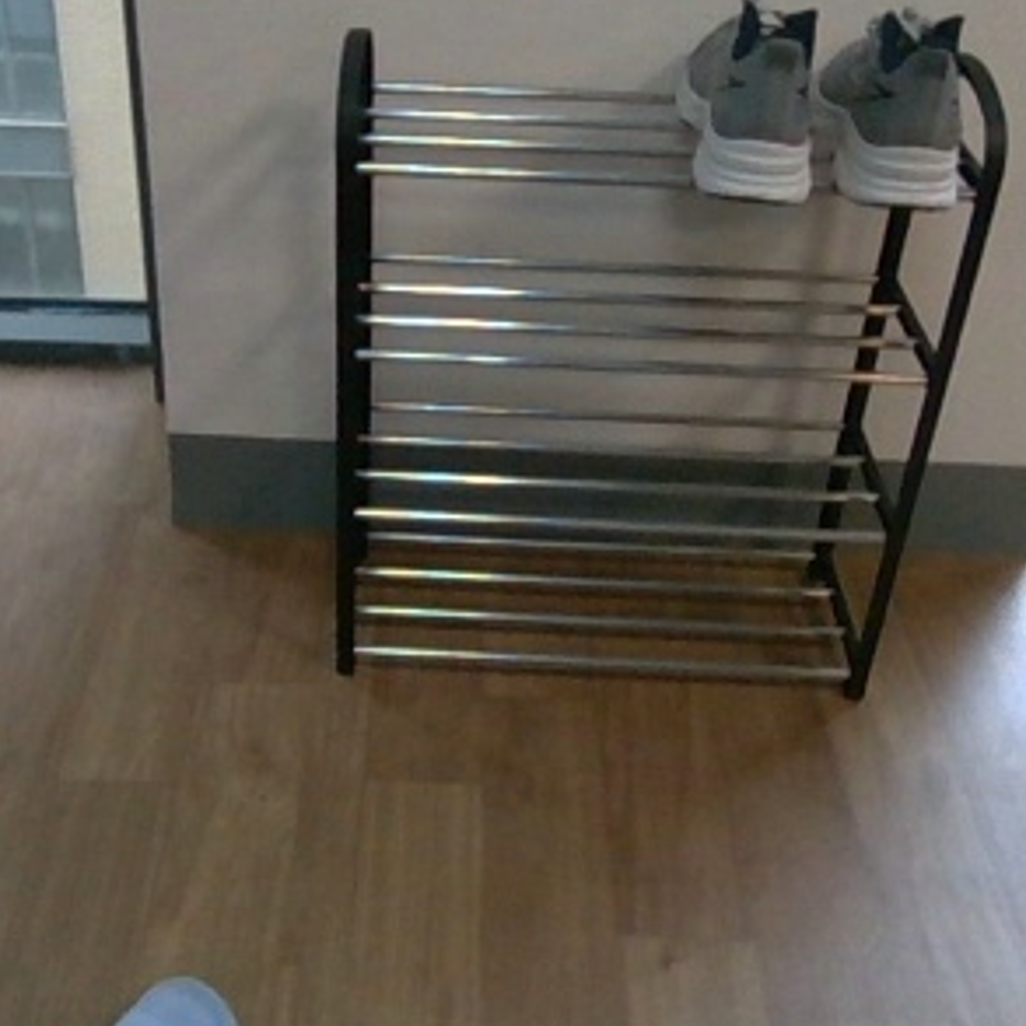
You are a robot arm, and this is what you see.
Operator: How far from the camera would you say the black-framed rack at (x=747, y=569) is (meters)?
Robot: Depth: 1.304 m.
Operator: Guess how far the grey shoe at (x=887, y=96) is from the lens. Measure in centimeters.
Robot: 93.2 cm from the camera.
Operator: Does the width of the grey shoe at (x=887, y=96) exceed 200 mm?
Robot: No.
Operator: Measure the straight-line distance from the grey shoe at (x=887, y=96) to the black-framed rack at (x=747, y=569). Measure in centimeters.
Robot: approx 51.4 cm
